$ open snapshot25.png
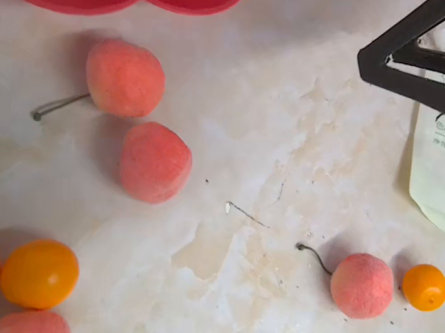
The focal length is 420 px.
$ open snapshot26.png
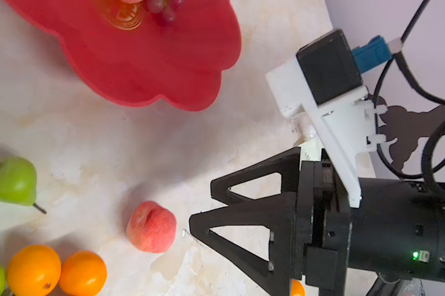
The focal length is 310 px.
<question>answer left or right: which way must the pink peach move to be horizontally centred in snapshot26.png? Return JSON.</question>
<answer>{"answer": "right"}</answer>
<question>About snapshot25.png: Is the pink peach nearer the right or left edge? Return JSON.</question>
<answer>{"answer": "right"}</answer>
